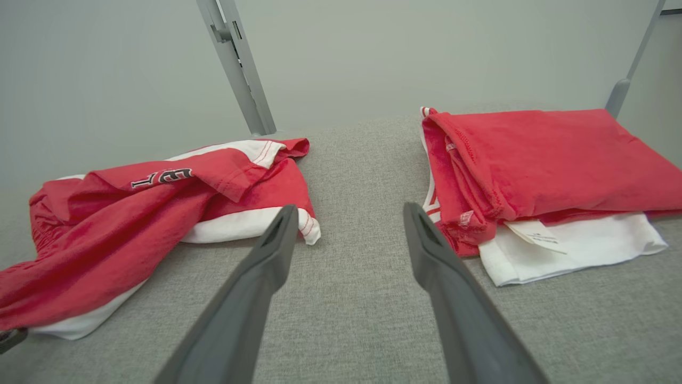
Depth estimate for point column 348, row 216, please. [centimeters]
23cm
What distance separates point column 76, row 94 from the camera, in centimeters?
65cm
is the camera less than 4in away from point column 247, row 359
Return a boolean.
true
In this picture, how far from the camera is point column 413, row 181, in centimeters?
25cm
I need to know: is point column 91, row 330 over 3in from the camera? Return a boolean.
true
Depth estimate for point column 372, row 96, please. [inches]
26in
